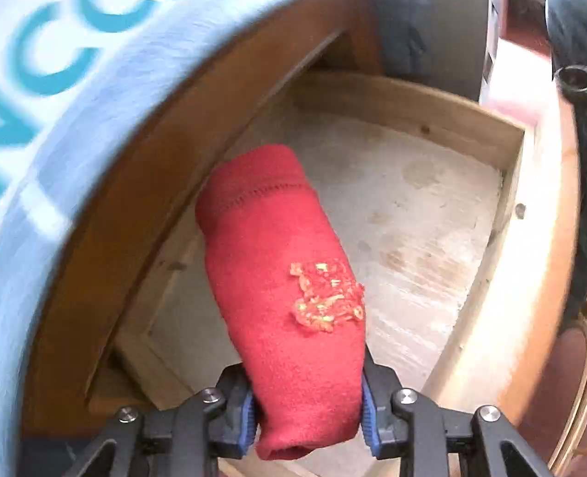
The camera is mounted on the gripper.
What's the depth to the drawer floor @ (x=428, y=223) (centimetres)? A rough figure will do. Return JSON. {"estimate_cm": 23}
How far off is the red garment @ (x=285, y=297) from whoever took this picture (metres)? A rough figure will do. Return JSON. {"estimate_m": 0.08}
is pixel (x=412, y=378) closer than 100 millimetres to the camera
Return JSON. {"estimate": false}
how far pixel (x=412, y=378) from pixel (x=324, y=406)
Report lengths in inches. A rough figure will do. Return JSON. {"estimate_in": 6}
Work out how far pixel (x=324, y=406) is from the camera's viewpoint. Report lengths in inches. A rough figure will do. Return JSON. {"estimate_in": 3}
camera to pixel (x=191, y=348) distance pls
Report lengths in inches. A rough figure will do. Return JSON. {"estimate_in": 10}
